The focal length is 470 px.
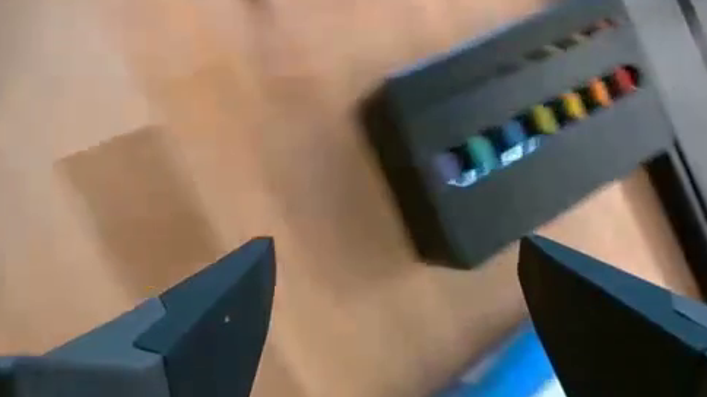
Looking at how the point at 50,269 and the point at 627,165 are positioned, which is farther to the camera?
the point at 627,165

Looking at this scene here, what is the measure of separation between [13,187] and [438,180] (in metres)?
0.182

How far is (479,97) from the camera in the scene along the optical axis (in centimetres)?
23.7

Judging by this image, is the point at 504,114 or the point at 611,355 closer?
the point at 611,355

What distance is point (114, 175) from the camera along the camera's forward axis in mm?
206

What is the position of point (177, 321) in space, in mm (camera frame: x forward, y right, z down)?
(66, -24, 17)

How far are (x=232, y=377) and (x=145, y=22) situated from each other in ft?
0.619

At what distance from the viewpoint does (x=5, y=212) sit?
19.0cm

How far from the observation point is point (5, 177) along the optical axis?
7.51 inches

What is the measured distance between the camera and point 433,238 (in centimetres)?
23.4

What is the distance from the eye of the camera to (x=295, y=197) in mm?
236

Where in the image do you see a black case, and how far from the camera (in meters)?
(517, 145), 0.243 meters

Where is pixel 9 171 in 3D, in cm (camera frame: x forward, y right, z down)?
(19.1, -14.0, -1.1)

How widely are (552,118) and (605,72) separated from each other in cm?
5.2

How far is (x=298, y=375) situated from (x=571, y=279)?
0.176 m

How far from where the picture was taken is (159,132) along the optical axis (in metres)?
0.214

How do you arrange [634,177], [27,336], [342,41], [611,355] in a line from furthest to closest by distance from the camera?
[634,177], [342,41], [27,336], [611,355]

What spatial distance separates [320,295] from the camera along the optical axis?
238mm
